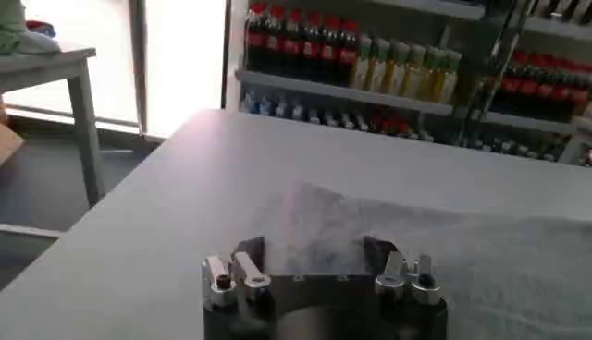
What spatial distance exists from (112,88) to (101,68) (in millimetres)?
123

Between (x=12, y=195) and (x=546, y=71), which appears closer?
(x=546, y=71)

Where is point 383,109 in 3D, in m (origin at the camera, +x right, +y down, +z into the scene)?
(0.404, -0.302, 1.424)

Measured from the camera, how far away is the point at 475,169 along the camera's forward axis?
1.504ft

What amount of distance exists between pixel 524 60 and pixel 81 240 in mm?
1570

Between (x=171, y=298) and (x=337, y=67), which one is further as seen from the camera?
(x=337, y=67)

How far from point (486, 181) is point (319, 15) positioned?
1.10 metres

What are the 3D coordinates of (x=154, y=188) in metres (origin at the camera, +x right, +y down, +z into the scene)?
(-0.130, 0.013, 0.279)

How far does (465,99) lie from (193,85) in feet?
4.80

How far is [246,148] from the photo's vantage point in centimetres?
39.1

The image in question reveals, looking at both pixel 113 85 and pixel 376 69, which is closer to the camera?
pixel 376 69

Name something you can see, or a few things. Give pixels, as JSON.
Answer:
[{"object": "grey T-shirt", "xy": [444, 249]}]

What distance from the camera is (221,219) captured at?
256 mm

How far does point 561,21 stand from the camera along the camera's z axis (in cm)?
115.0

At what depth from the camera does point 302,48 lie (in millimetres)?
1165

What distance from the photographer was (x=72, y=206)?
4.759 feet

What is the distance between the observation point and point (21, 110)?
6.486 ft

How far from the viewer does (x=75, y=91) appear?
839 mm
